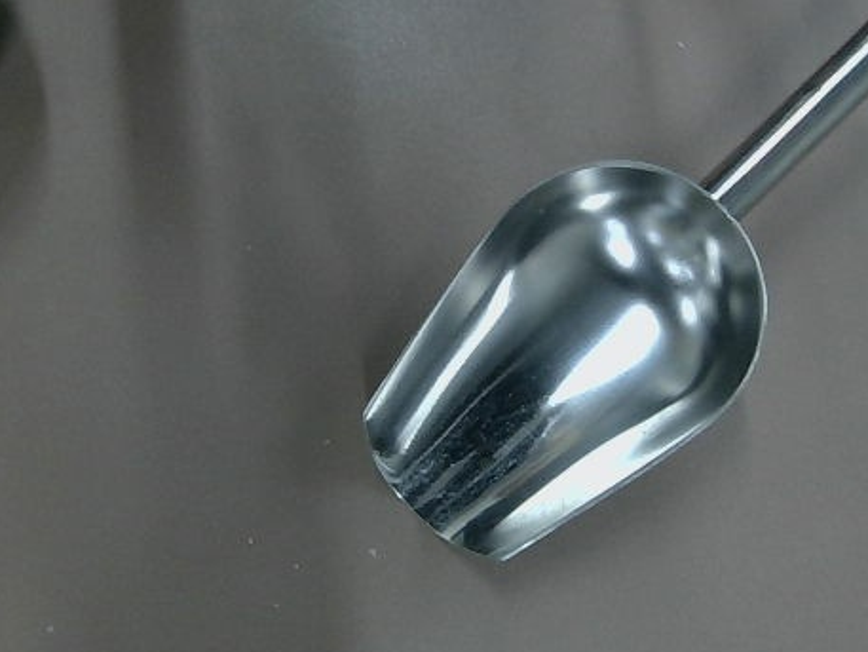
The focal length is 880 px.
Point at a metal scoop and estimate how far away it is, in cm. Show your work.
Position in the image: (595, 333)
Edges: (600, 163), (747, 376)
Span in pixels = sqrt((747 - 600)^2 + (376 - 163)^2) = 259 px
Physical span ≈ 8.6 cm
Distance = focal length * physical span / span in pixels = 880 * 8.6 / 259 = 29.2 cm
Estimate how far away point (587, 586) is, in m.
0.315
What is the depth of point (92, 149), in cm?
33.1
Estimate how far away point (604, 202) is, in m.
0.297
